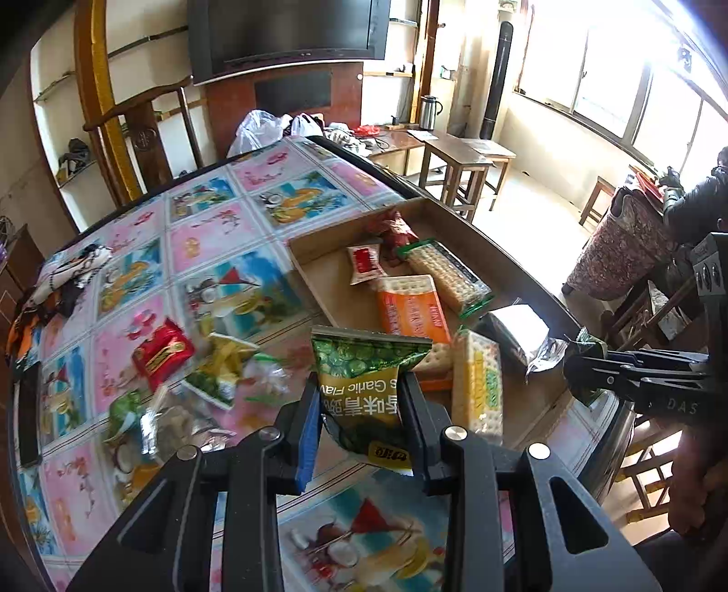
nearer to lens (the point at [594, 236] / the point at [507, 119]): point at [594, 236]
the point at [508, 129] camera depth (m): 2.260
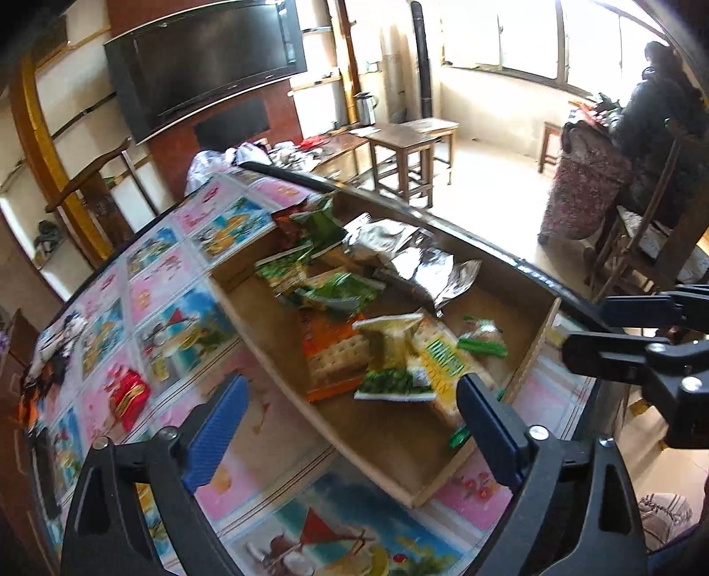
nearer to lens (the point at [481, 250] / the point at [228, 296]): point at [481, 250]
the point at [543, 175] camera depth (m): 1.876
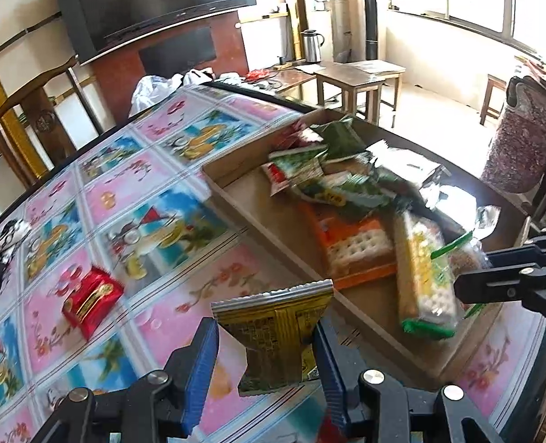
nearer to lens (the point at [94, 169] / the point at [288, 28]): point at [94, 169]
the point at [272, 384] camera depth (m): 0.116
